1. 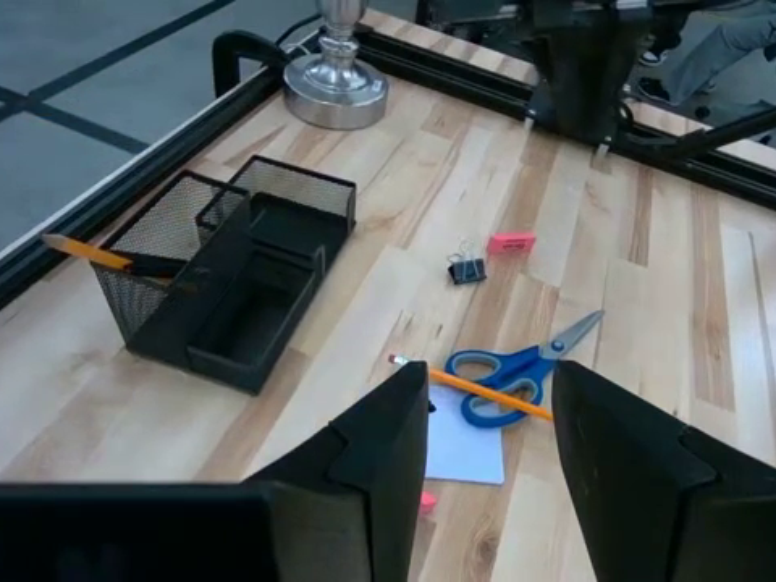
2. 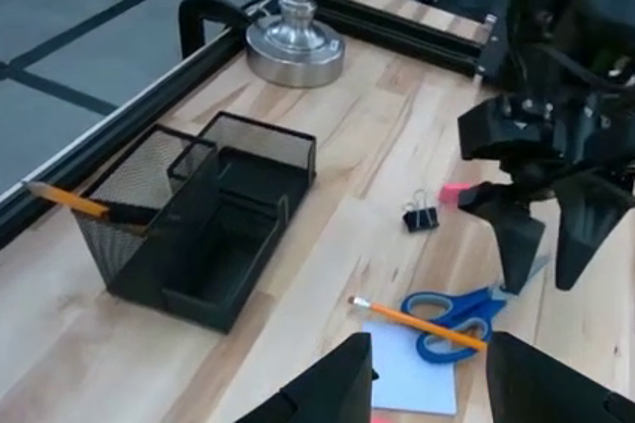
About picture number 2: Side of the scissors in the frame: right.
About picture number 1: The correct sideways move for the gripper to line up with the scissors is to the right.
